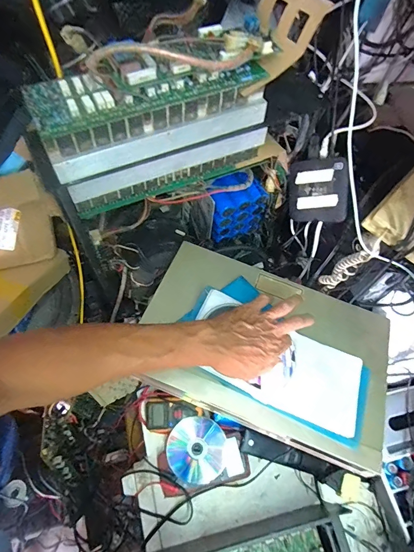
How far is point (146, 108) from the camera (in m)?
0.463
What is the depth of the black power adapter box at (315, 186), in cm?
61.1
